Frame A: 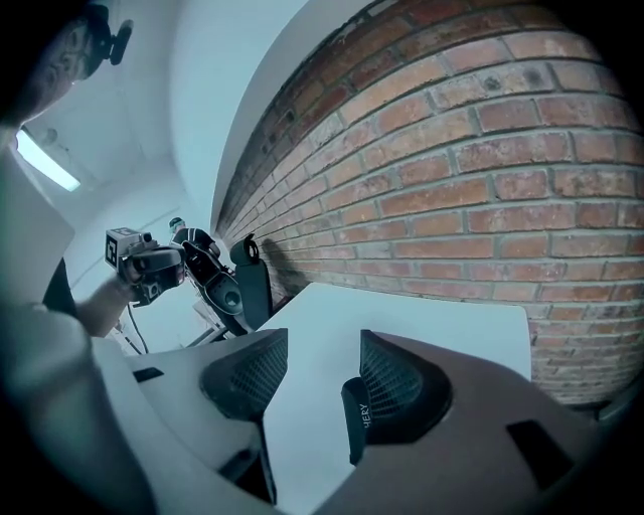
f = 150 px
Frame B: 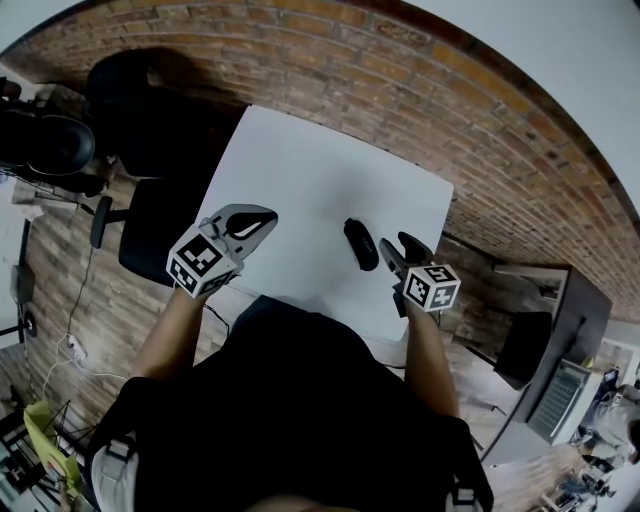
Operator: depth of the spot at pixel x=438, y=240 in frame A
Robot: About 0.293 m.
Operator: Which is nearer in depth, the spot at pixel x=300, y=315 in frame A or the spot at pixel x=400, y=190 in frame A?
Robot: The spot at pixel x=400, y=190 in frame A.
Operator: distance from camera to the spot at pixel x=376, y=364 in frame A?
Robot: About 0.081 m.
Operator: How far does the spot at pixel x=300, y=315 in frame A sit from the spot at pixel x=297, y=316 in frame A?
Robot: About 0.013 m.
